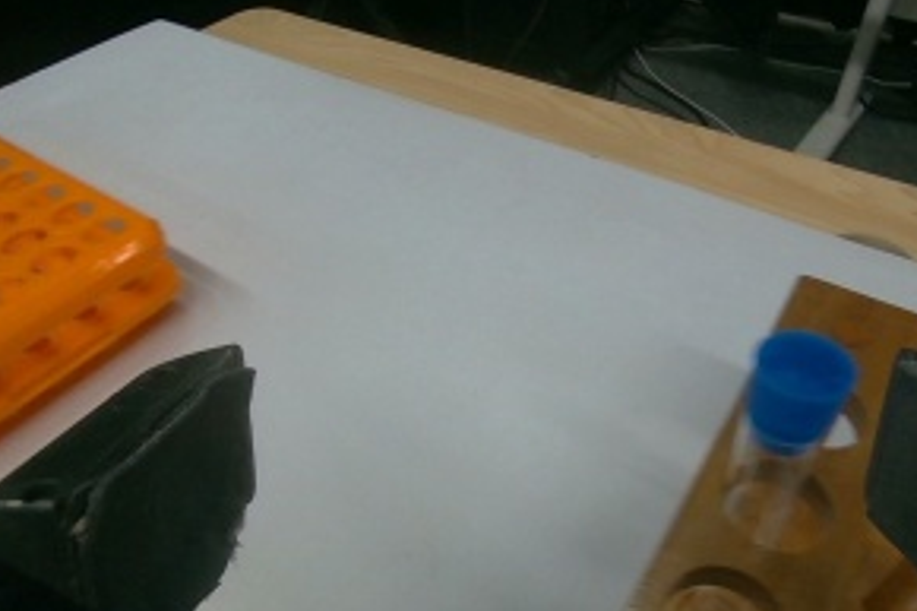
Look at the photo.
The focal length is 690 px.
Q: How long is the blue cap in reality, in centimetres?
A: 2.1
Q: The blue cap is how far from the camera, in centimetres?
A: 11.5
